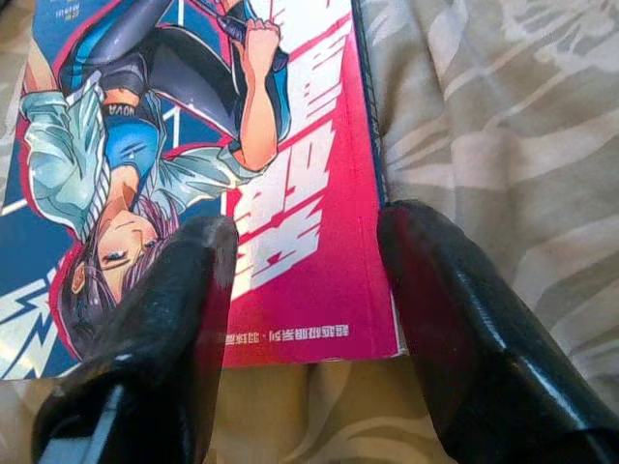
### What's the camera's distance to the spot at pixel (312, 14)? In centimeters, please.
13.6 cm

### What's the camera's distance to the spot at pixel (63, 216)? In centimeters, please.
14.6 cm

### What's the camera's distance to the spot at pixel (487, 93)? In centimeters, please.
11.6 cm

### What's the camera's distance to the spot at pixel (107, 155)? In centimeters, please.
14.9 cm

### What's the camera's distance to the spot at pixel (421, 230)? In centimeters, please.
9.1 cm

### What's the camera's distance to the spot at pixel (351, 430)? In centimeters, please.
11.5 cm

